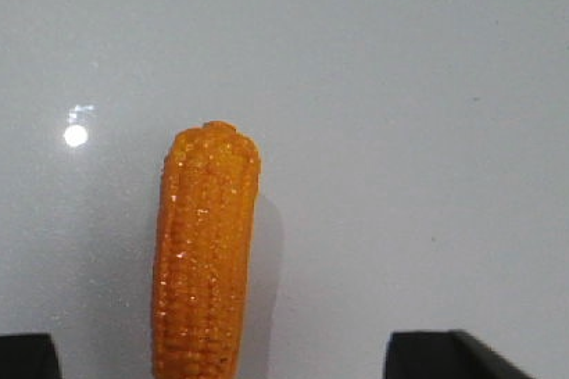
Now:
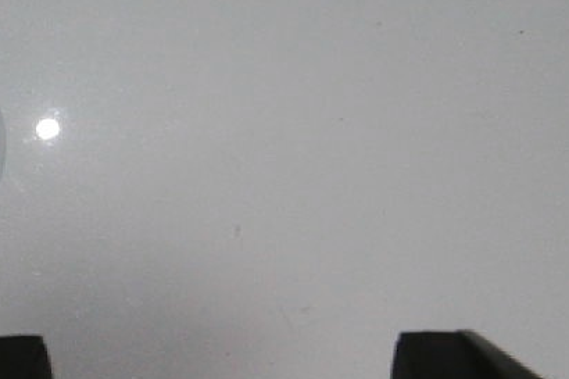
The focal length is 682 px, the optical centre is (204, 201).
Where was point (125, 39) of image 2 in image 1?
[141, 131]
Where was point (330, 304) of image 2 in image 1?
out of view
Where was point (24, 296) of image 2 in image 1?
out of view
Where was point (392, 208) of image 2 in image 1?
hidden
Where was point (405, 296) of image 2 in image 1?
out of view
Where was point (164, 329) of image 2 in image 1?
out of view
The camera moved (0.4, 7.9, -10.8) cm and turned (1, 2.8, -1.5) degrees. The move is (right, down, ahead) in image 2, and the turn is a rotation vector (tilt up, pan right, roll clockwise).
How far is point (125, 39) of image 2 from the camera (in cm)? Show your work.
In image 1: (141, 131)
Lens distortion: small
Corrected for the turn = (141, 131) rotated by (-1, -2.8, 1.5) degrees = (109, 141)
Shift in y = 141 − 39 = 102 px
Pixels from centre = 141 − 201 = -60 px
Depth = (focal length × move down − pixels from centre × move ahead) / shift = (682 × 7.9 − (-60) × (-10.8)) / 102 = (5387.8 − 648) / 102 = 4739.8 / 102 = 46.5 cm
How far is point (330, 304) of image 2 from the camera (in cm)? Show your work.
In image 1: out of view, so can't triangulate
Depth ≈ 39.2 cm
